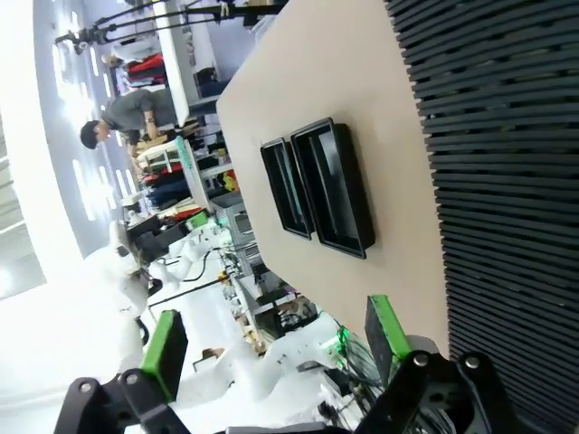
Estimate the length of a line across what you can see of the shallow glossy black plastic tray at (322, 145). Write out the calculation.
Real span: about 19.4 cm
Opposite edges: (316, 122), (353, 255)
Span in the image = sqrt((353 - 316)^2 + (255 - 122)^2) = 138 px
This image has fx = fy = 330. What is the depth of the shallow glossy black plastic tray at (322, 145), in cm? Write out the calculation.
Depth = focal length * real span / span in the image = 330 * 19.4 / 138 = 46.4 cm
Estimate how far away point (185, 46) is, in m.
1.65
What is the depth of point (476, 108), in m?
0.21
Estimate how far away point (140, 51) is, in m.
3.89
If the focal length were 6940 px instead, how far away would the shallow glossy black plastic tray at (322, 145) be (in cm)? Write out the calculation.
Depth = focal length * real span / span in the image = 6940 * 19.4 / 138 = 975.6 cm
